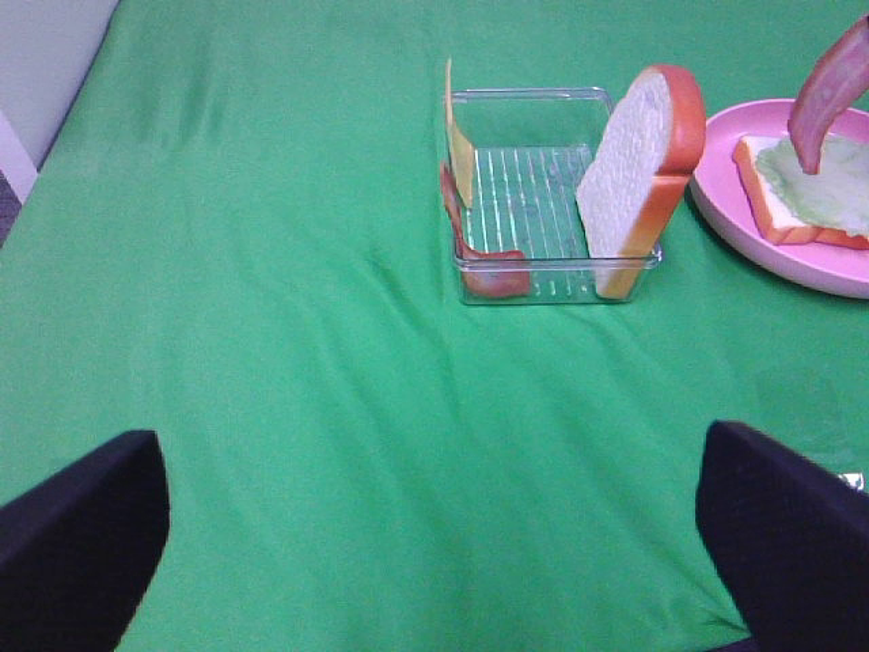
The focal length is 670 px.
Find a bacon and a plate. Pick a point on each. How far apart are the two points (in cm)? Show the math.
Bacon: pixel (837, 80), depth ≈ 43.9 cm
Plate: pixel (828, 268), depth ≈ 47.6 cm
Offset in the image plane ≈ 12.1 cm
Depth offset = 47.6 − 43.9 = 3.7 cm
Total distance = √(offset in the image plane² + depth offset²) = √(12.1² + 3.7²) = 12.7 cm
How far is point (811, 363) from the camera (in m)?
0.431
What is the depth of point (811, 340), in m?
0.443
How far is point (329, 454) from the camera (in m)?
0.385
